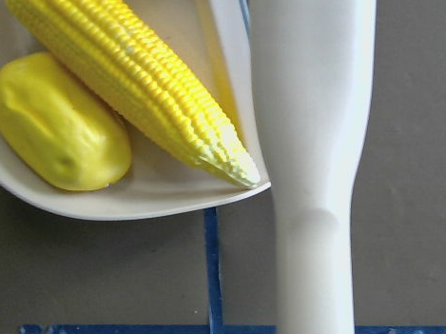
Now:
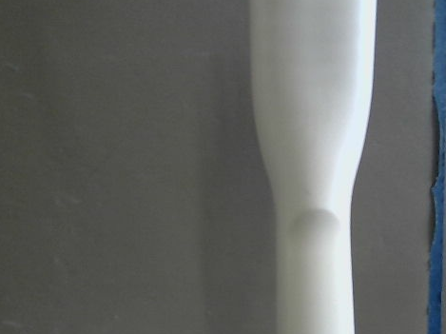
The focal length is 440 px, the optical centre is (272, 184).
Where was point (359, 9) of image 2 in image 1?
moved
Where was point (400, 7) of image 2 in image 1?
out of view
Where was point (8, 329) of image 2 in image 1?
hidden
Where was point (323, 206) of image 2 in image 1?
moved
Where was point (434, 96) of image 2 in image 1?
out of view
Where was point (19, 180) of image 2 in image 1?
hidden
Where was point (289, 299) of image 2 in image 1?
moved
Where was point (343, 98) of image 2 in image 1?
moved
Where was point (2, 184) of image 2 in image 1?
hidden
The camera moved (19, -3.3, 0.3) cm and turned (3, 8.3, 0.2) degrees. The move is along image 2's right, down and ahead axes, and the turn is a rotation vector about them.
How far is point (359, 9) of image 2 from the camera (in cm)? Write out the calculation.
Same point in image 1: it moved, so can't triangulate
Estimated depth ≈ 12.9 cm
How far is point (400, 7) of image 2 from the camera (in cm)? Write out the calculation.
Same point in image 1: out of view, so can't triangulate
Estimated depth ≈ 29.9 cm
